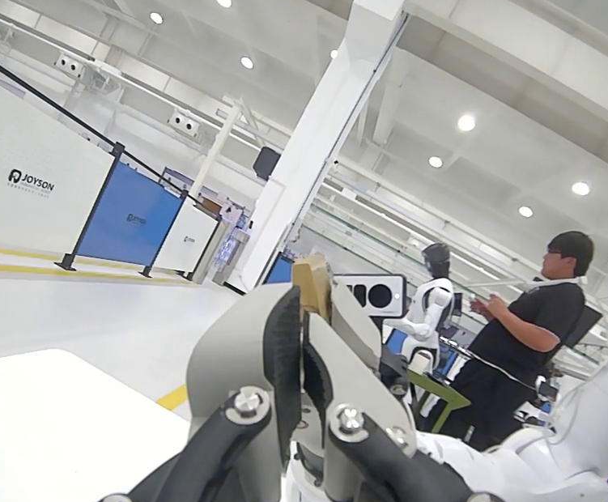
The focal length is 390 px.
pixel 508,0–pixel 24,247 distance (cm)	661.5
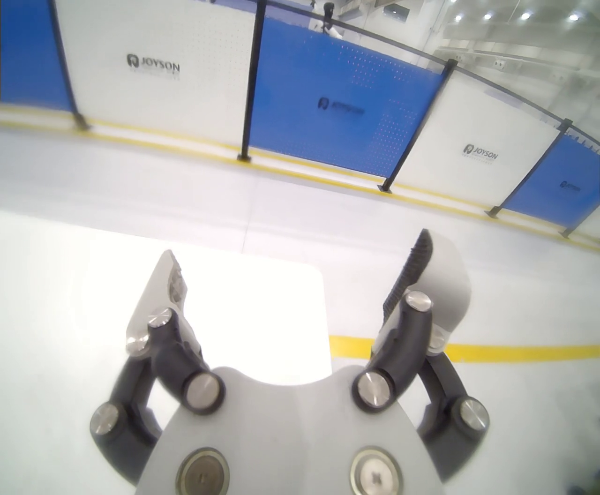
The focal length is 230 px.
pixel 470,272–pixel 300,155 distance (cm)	169.2
